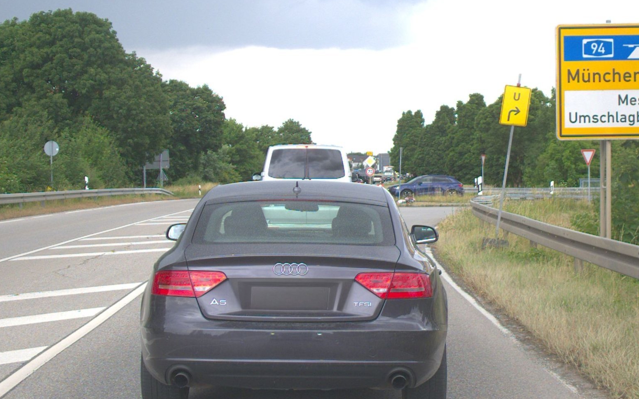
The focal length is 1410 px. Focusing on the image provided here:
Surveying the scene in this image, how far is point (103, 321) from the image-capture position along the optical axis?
13558mm

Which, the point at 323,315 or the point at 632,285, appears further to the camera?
the point at 632,285

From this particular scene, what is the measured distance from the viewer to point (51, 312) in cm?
1446

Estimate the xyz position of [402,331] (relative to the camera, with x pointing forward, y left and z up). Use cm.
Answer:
(751, -44, -70)

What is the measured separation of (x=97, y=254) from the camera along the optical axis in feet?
78.1

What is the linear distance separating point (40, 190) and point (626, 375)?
47594mm

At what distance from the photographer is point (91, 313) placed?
14354mm

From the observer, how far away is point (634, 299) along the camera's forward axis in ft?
44.7

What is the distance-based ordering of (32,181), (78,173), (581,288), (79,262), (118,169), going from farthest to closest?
(118,169)
(78,173)
(32,181)
(79,262)
(581,288)

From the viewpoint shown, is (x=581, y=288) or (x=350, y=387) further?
(x=581, y=288)

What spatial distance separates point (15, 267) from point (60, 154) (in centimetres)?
3875

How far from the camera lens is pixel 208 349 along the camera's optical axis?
740 cm

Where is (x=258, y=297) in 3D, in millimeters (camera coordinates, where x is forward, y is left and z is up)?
(7490, 323, -515)

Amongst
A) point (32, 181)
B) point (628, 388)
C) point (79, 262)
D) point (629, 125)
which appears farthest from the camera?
point (32, 181)

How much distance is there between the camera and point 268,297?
7.50 metres

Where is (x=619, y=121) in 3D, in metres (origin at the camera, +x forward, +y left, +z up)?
(18.30, -3.88, 1.00)

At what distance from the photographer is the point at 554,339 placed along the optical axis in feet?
38.4

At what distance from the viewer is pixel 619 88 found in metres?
18.3

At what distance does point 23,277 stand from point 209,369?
38.1 ft

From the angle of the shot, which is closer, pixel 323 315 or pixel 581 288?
pixel 323 315

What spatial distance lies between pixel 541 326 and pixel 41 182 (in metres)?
45.0

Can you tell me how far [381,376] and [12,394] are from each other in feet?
9.94

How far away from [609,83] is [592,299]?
5379mm
